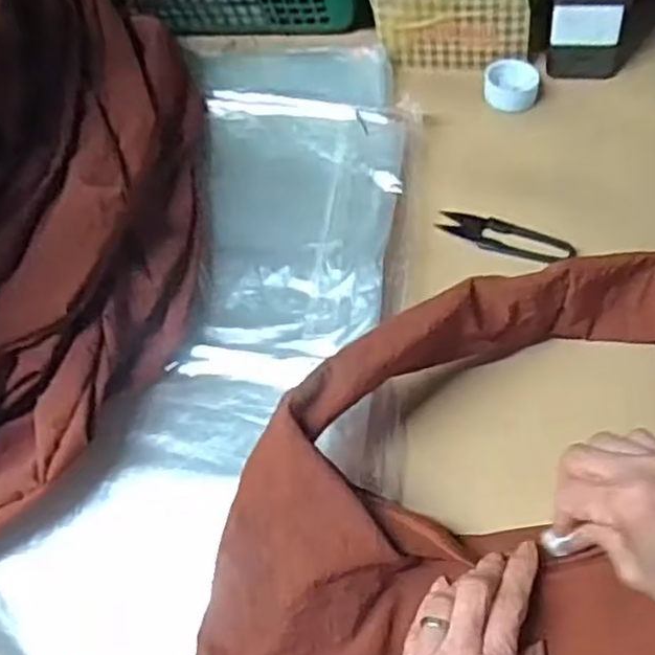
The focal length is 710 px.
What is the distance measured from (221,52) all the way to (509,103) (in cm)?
24.4

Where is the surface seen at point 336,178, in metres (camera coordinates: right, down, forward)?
(0.011, -0.104, 0.550)

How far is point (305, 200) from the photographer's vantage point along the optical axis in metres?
0.544

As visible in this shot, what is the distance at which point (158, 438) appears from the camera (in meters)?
0.457

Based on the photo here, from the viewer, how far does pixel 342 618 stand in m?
0.366

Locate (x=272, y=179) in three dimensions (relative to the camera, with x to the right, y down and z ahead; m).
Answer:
(-0.035, -0.103, 0.559)

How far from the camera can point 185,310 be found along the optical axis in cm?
50.4

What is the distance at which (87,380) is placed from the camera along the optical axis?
0.438 m

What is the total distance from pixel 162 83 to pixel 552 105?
0.288 meters

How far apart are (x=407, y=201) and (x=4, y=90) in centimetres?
25.1

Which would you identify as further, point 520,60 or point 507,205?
point 520,60

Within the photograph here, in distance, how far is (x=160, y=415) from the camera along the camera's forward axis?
1.517ft

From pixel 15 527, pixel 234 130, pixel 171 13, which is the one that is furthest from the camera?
pixel 171 13

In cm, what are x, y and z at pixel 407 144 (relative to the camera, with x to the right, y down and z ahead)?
(6.4, -13.2, 55.9)

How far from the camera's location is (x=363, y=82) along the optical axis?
1.978ft

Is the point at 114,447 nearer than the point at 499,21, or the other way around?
the point at 114,447

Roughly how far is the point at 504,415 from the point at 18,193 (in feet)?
1.023

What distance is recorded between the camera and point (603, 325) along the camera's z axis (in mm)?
451

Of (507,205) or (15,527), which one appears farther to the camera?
(507,205)

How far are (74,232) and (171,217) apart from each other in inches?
3.06

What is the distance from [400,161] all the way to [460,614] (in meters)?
0.340

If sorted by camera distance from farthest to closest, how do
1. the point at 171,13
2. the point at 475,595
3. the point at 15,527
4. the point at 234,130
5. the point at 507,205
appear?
the point at 171,13, the point at 234,130, the point at 507,205, the point at 15,527, the point at 475,595

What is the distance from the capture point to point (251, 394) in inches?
18.52
